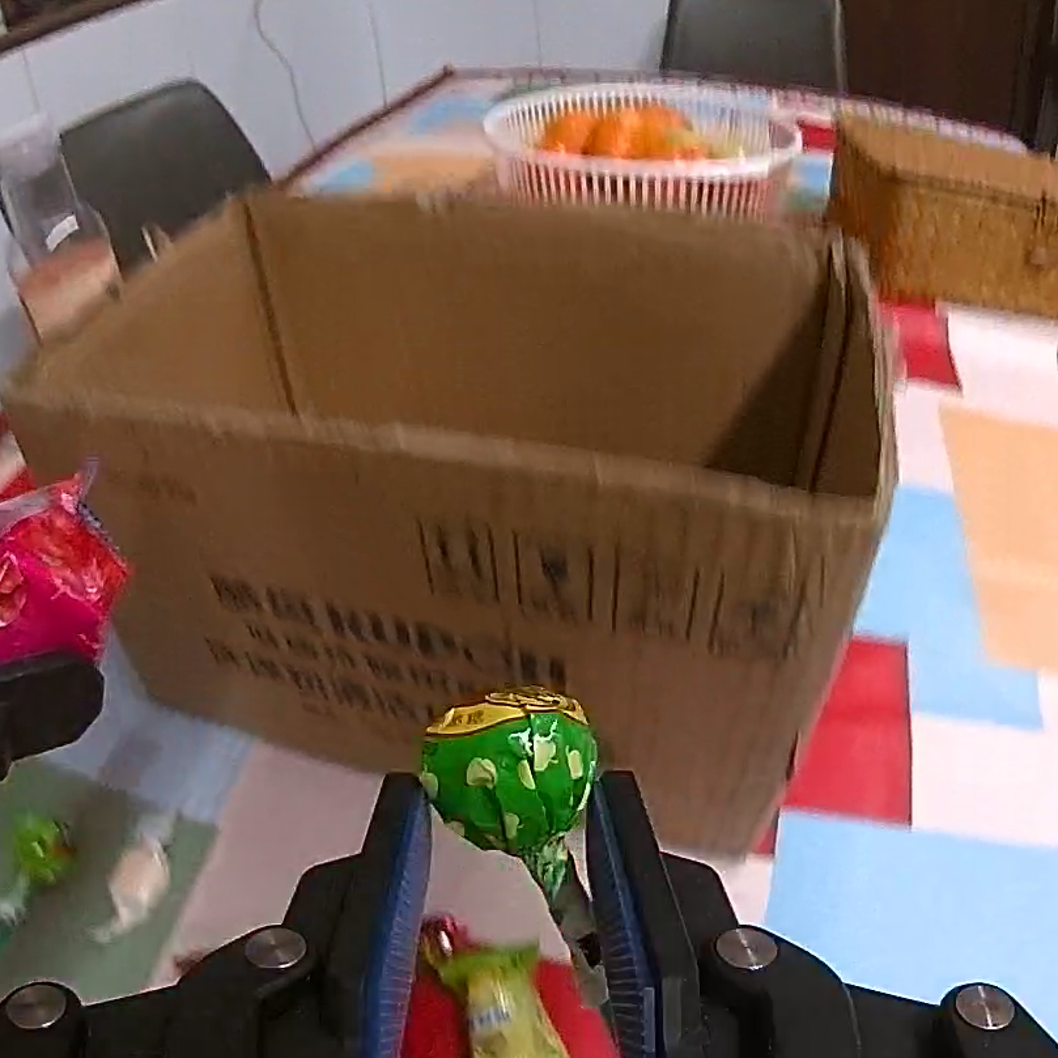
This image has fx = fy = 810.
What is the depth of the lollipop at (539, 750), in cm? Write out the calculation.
True size ≈ 2.5 cm
Edges: (470, 841), (577, 702)
Apparent size = √((577 - 470)² + (841 - 702)²) = 175 px
Depth = focal length · true size / apparent size = 810 · 2.5 / 175 = 11.6 cm
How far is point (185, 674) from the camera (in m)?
0.266
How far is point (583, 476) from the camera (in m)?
0.145
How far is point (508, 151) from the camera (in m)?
0.528
